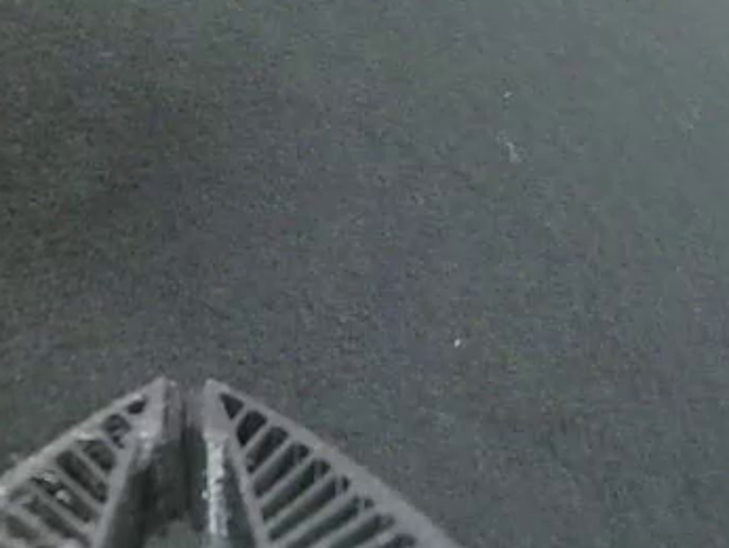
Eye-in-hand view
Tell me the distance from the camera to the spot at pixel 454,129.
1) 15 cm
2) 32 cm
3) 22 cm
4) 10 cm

2

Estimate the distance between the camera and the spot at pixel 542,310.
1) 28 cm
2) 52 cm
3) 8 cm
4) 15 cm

1

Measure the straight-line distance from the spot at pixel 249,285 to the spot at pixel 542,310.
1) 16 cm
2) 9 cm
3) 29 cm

2

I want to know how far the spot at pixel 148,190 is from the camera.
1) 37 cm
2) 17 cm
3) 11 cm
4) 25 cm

4

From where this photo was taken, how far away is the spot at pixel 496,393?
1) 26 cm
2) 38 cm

1

